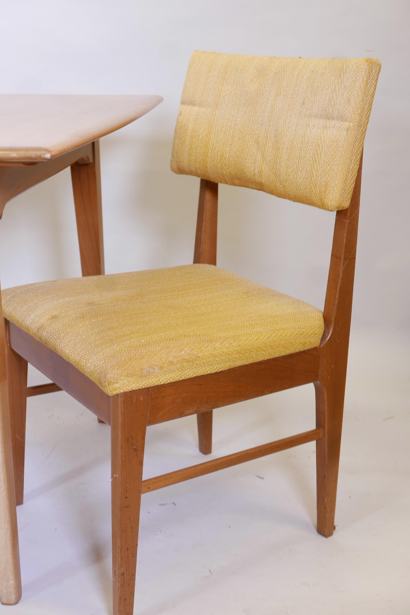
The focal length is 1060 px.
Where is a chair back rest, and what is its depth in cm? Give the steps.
Location: (276, 125)
Opposite edges: (178, 119), (364, 128)
Size in pixels = sqrt((364 - 178)^2 + (128 - 119)^2) = 186 px
Physical size ≈ 36.0 cm
Distance from the camera = focal length * physical size / size in pixels = 1060 * 36.0 / 186 = 205.2 cm
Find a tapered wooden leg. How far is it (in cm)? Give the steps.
Location: (88, 214)
Opposite edges: (93, 143), (101, 421)
Size in pixels = sqrt((101 - 93)^2 + (421 - 143)^2) = 278 px
Physical size ≈ 65.1 cm
Distance from the camera = focal length * physical size / size in pixels = 1060 * 65.1 / 278 = 248.2 cm
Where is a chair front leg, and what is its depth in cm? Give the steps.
Location: (18, 415)
Opposite edges: (5, 321), (21, 503)
Size in pixels = sqrt((21 - 5)^2 + (503 - 321)^2) = 183 px
Physical size ≈ 37.5 cm
Distance from the camera = focal length * physical size / size in pixels = 1060 * 37.5 / 183 = 217.2 cm
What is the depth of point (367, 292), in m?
3.246
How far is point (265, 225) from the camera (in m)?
3.171
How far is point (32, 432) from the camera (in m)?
2.600
